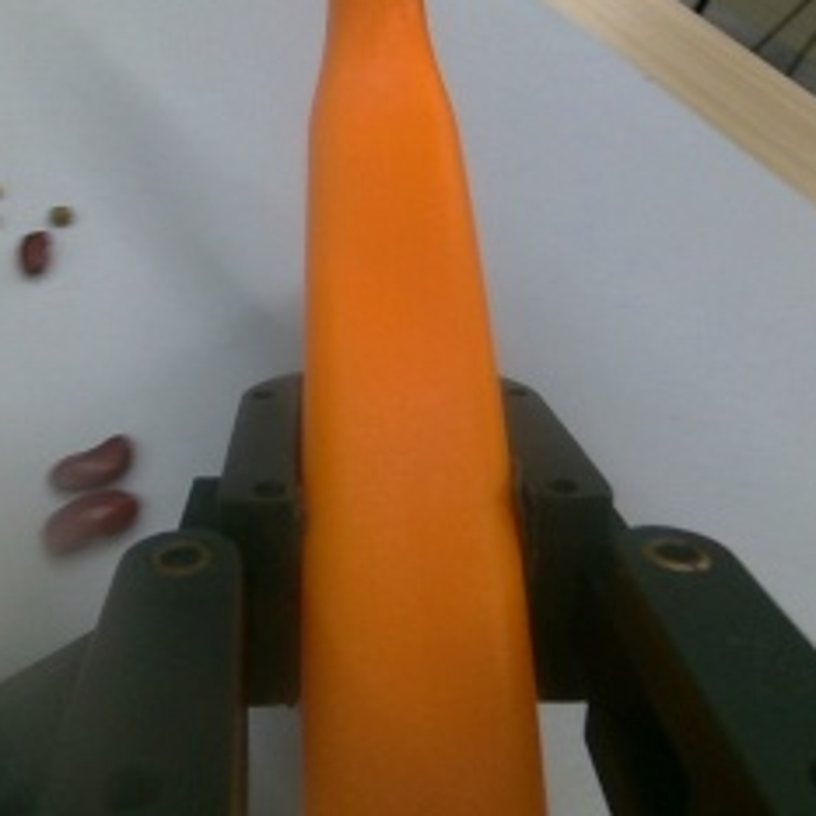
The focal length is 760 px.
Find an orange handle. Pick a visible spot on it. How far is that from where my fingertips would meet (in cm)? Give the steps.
Where the fingertips would meet: at (376, 452), depth ≈ 11.2 cm
Orange handle: at (418, 677), depth ≈ 7.1 cm
Ahead = object depth - fingertip depth = 7.1 - 11.2 = -4.1 cm
Right of the fingertips ≈ 0.1 cm
Down from the fingertips ≈ 1.8 cm
Total distance = sqrt(ahead^2 + right^2 + down^2) = sqrt((-4.1)^2 + 0.1^2 + 1.8^2) = 4.5 cm
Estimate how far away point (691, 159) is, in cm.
23.0
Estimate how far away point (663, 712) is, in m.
0.058
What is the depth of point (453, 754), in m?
0.068
